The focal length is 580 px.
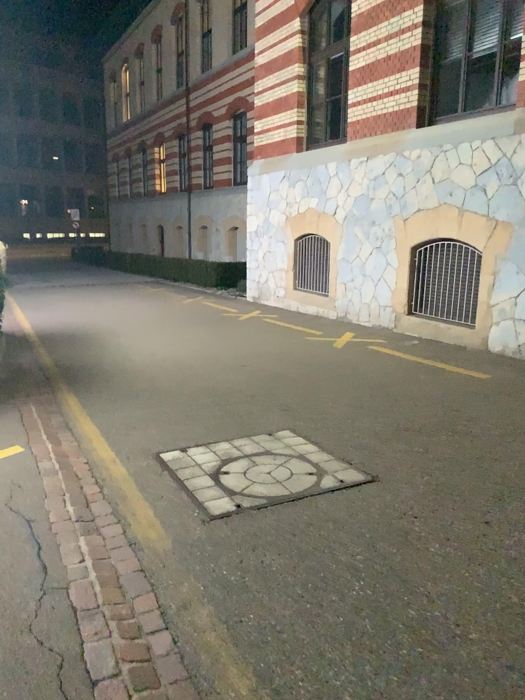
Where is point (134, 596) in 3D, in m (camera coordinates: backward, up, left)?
(-2.44, -1.06, 0.53)

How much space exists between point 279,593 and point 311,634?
0.28 meters

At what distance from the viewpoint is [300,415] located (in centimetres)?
475

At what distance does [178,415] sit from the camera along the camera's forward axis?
4.77 m

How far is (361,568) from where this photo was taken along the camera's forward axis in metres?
2.65

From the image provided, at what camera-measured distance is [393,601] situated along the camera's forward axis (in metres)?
2.41

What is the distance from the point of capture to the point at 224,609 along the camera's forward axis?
2377 mm

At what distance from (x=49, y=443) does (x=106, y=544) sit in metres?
1.60

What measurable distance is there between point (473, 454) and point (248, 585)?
2.09 meters

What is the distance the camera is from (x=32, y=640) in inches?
85.7

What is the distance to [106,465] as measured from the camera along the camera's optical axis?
3.87 metres

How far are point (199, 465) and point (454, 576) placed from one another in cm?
178

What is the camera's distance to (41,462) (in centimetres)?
385

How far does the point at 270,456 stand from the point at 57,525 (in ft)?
4.78

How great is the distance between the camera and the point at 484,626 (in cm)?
226

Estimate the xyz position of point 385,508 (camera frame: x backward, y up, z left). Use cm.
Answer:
(-321, -91, -68)

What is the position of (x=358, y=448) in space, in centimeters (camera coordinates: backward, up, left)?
(-407, -74, -67)
